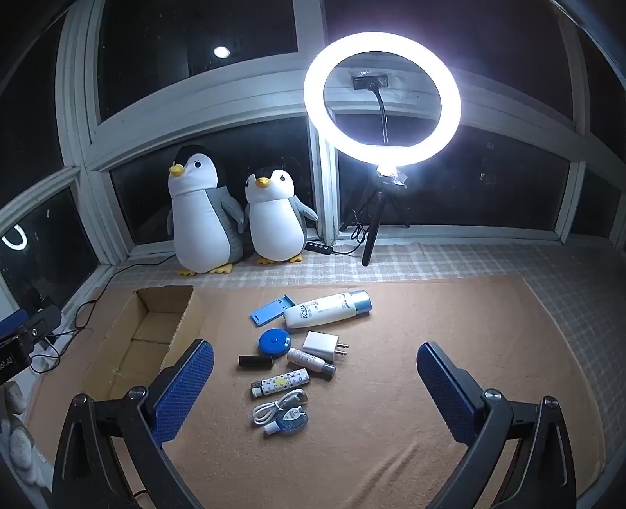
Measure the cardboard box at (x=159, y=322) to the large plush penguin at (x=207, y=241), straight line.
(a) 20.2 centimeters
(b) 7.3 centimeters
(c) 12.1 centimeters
a
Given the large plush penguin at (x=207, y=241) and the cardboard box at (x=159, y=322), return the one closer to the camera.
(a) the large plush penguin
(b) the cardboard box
b
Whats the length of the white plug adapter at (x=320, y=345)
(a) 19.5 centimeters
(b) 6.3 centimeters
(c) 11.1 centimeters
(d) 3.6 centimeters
b
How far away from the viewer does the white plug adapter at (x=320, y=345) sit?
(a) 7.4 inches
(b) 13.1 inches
b
